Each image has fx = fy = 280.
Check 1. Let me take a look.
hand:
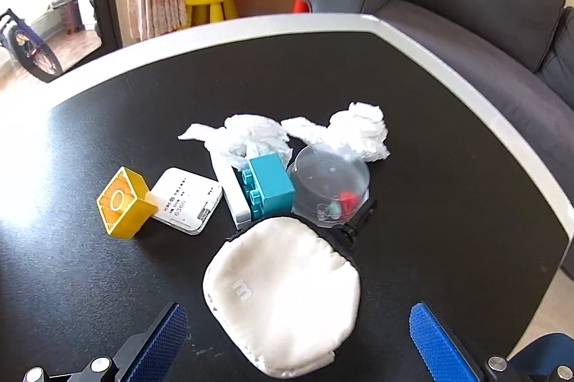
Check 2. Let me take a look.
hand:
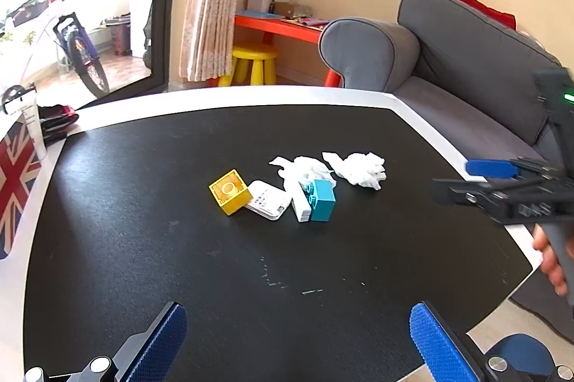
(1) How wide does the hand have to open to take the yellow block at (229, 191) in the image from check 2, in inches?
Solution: 1.3 in
